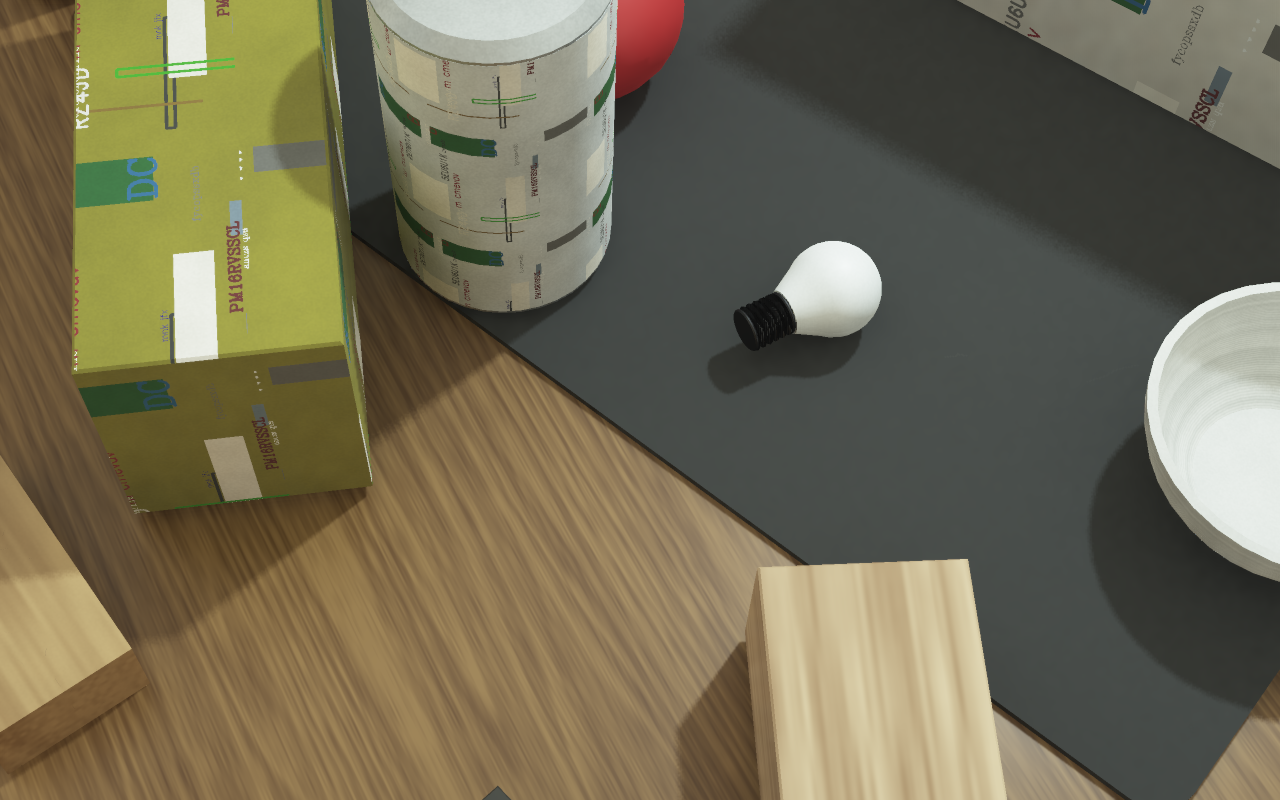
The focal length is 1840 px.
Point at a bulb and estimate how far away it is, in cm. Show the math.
Location: (815, 297)
Endpoints: (748, 303), (880, 281)
Span in pixels = sqrt((880 - 748)^2 + (303 - 281)^2) = 134 px
True span: about 4.0 cm
Distance from the camera = focal length * true span / span in pixels = 1840 * 4.0 / 134 = 54.9 cm
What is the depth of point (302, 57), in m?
0.513
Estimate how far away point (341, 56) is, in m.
0.615
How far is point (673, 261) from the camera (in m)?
0.577
